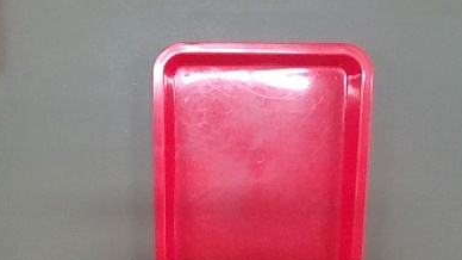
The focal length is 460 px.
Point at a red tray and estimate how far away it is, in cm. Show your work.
Location: (263, 178)
Endpoints: (154, 175), (367, 175)
Size in pixels = 367 - 154 = 213 px
Physical size ≈ 26.4 cm
Depth = focal length × physical size / size in pixels = 460 × 26.4 / 213 = 57.0 cm
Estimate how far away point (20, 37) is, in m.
0.574
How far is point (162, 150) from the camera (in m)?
0.563
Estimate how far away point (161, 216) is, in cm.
57.9
